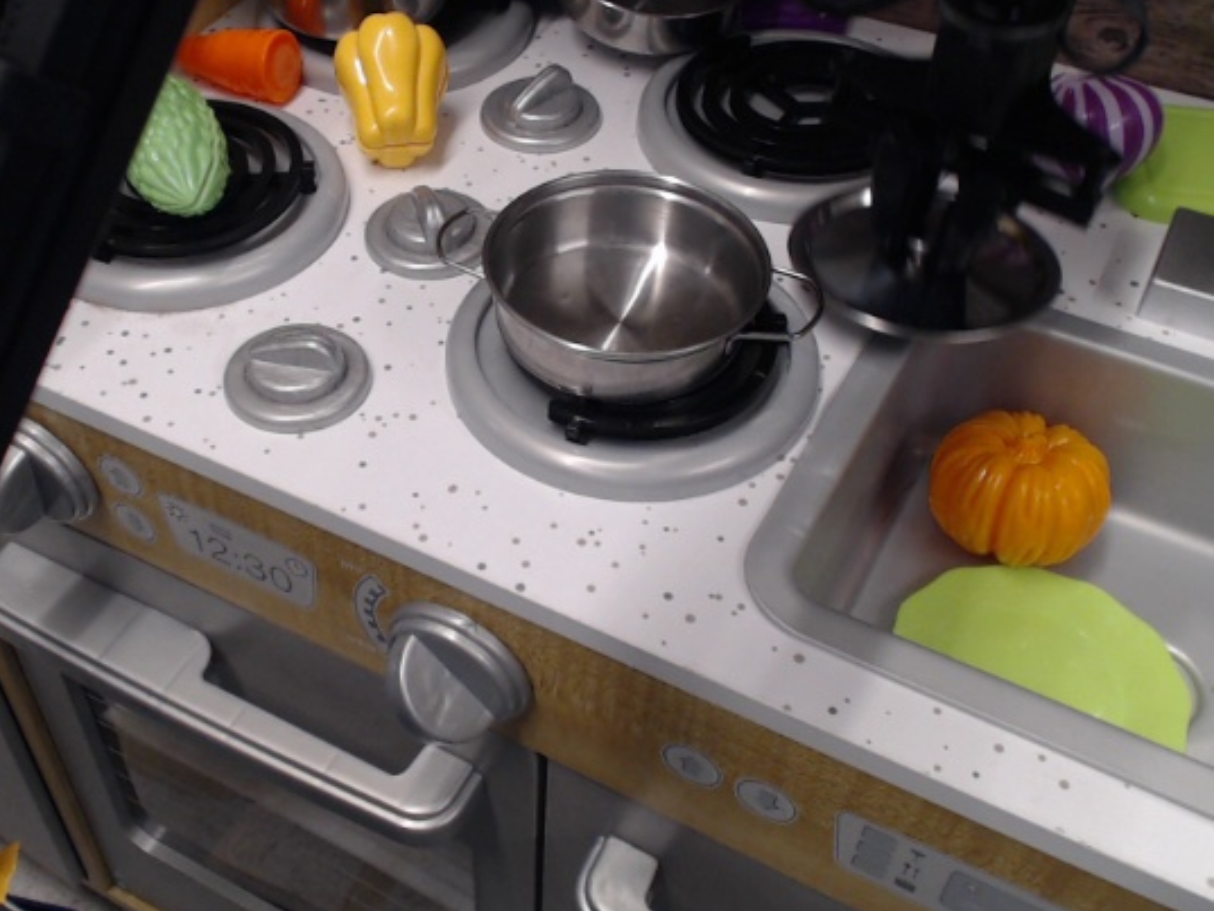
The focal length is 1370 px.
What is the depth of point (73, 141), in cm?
17.3
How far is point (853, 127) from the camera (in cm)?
50.3
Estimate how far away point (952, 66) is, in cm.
45.2
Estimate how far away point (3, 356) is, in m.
0.18
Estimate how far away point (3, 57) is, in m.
0.17
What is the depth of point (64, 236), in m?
0.18
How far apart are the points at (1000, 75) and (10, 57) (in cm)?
36.0
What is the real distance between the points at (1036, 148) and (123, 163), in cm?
36.1
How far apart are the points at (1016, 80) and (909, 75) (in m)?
0.05
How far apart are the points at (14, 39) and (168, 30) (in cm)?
2.0
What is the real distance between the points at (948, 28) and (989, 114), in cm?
3.3
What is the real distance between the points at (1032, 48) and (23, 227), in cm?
36.5
